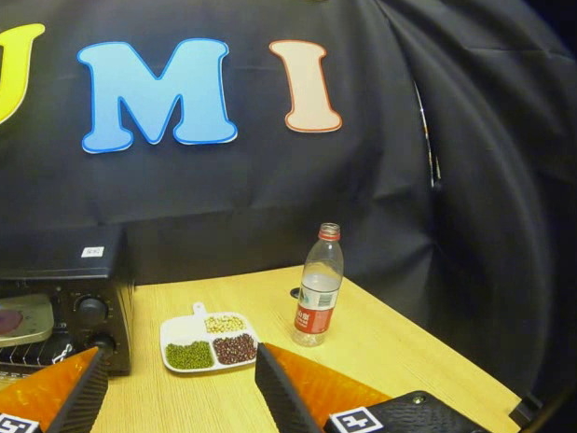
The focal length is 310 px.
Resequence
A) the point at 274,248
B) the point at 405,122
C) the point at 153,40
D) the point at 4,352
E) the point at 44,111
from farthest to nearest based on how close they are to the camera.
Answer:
1. the point at 405,122
2. the point at 274,248
3. the point at 153,40
4. the point at 44,111
5. the point at 4,352

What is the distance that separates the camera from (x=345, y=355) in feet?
1.361

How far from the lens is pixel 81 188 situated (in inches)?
17.98

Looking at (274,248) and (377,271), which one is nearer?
(274,248)

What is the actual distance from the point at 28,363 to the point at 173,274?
388 millimetres

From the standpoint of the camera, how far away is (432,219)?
2.904 ft

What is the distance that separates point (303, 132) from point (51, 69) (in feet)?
1.868

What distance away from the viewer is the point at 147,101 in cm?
49.0

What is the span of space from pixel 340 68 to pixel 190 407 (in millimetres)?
870

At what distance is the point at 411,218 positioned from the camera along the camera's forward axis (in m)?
0.852

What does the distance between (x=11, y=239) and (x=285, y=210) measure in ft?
1.904

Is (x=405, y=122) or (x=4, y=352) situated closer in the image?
(x=4, y=352)

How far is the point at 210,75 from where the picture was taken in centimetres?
54.6

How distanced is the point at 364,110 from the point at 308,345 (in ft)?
2.151

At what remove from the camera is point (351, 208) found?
2.529 feet

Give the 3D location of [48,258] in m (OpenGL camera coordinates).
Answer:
(-0.315, -0.064, -0.299)

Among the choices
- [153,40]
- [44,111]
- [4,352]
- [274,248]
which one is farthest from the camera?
[274,248]

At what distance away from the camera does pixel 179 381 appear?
32.6 centimetres

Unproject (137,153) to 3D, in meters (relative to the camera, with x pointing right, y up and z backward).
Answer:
(-0.279, 0.142, -0.501)

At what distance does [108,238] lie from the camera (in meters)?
0.407

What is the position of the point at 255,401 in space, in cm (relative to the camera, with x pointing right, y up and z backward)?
(-1.7, -26.0, -30.8)

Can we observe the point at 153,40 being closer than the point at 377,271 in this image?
Yes

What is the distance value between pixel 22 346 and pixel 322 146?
737 mm
